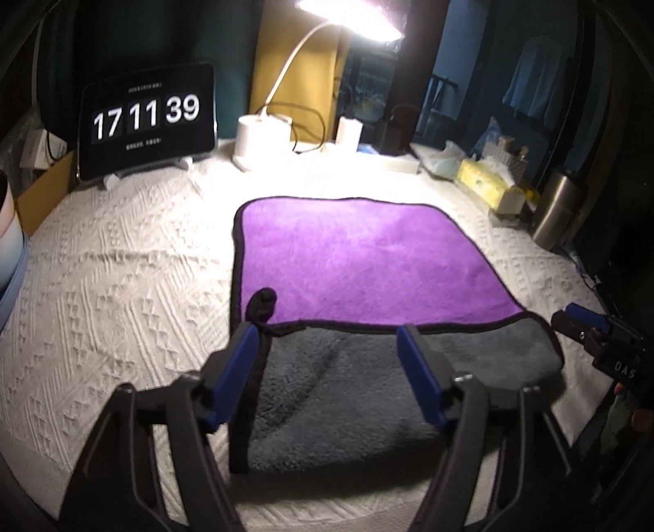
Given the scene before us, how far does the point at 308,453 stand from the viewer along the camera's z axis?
0.335 feet

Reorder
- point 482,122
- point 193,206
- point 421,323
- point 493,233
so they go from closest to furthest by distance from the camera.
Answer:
point 421,323, point 193,206, point 493,233, point 482,122

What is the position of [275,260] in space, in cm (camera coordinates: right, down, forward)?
(-4.4, -0.4, 22.1)

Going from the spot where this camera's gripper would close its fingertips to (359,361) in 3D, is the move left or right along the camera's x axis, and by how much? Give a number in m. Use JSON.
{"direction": "right", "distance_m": 0.023}

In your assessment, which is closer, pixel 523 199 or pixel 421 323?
pixel 421 323

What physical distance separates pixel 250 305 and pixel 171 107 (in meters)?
0.361

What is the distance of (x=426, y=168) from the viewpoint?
505 millimetres

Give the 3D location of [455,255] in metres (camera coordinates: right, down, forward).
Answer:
(0.158, -0.011, 0.275)

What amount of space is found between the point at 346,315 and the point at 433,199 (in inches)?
11.96

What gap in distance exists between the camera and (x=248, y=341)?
0.330 feet

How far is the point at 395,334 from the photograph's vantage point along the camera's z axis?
0.178 meters

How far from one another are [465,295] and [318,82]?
1.288 feet

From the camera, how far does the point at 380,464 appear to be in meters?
0.114

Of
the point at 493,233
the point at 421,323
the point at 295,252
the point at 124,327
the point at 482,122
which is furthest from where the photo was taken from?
the point at 482,122

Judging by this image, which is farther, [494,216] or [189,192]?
[494,216]

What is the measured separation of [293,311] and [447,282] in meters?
0.160

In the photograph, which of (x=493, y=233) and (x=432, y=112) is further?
(x=432, y=112)

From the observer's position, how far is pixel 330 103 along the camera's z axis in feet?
1.256

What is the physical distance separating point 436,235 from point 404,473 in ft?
0.894

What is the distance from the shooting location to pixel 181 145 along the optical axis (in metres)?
0.320

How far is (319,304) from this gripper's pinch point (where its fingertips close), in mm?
63

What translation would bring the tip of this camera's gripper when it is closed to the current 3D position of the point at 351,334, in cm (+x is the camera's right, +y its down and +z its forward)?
(1.9, 1.4, 3.8)

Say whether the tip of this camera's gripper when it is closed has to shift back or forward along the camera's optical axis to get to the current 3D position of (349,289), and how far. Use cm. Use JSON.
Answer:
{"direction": "forward", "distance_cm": 7.9}

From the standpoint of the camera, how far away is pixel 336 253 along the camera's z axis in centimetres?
23.9

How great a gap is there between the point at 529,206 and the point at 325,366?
0.587 m

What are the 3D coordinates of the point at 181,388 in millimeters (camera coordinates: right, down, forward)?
(-46, 40, 64)

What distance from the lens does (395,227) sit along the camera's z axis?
11.45 inches
